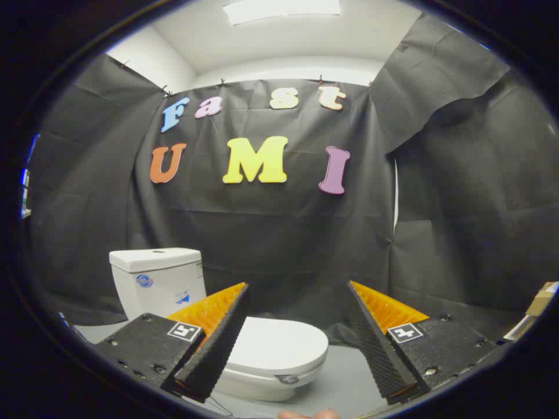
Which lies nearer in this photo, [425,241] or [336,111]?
[425,241]

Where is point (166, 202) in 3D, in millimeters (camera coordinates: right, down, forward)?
(-782, -59, 1121)

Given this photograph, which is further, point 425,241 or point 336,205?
point 336,205

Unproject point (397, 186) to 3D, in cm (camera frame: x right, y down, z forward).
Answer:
(62.2, -14.5, 85.0)

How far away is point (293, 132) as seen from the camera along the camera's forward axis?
1.049 metres

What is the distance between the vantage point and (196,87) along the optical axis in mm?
1142

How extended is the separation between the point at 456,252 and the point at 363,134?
36.61 inches

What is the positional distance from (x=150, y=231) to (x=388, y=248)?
151.4 cm

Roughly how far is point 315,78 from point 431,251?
1.478m

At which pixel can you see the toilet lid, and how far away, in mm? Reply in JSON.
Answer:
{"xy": [279, 343], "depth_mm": 448}

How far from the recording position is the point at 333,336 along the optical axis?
915mm

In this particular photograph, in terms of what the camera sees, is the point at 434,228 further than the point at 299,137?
No

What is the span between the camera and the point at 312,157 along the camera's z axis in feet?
3.417

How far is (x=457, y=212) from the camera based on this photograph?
436 mm

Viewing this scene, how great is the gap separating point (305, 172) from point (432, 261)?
0.841 m

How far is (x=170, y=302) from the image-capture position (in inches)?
18.15

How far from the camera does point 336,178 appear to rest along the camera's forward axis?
102.1 centimetres

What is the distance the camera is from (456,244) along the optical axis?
1.385 ft
